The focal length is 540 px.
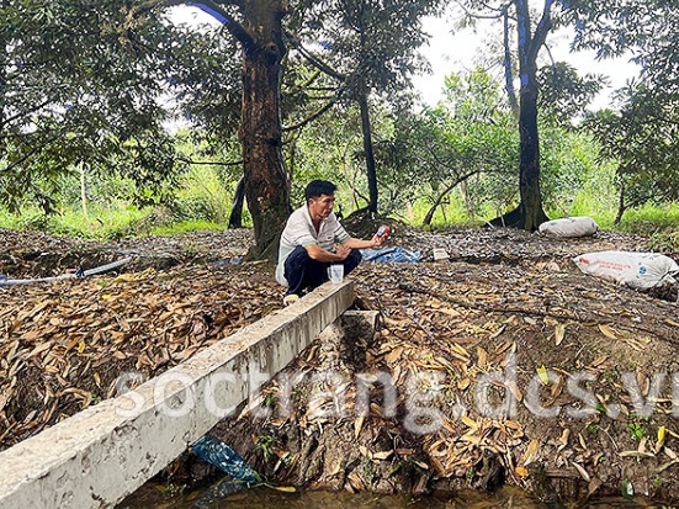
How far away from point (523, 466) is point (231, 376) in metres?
1.67

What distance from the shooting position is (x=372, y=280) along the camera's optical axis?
185 inches

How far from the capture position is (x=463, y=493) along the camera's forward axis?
2.63 m

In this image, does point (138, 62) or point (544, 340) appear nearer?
point (544, 340)

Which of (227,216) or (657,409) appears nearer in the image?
(657,409)

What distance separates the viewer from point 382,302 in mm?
3911

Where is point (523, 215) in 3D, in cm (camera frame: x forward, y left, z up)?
(975, -338, 73)

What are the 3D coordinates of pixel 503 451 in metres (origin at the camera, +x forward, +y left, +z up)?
(2.74, -0.85, -1.02)

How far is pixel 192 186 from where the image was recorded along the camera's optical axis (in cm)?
1573

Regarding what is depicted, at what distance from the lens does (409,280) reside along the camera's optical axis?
15.0ft

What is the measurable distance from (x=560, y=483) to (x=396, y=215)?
11.8 metres

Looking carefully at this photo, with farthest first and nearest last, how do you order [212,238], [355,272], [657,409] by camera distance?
[212,238]
[355,272]
[657,409]

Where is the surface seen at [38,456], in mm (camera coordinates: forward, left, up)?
(1157, 617, -416)

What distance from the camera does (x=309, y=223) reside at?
3580 mm

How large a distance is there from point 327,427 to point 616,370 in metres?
1.63

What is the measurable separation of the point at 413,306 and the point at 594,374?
131cm

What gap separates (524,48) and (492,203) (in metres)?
8.57

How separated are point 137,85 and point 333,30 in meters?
3.58

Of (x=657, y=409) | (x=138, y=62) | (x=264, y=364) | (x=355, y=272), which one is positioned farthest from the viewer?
(x=138, y=62)

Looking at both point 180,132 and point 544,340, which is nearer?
point 544,340

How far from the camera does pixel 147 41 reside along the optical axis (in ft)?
20.7

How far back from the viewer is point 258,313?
12.1 feet

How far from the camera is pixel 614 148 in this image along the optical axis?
29.6 feet
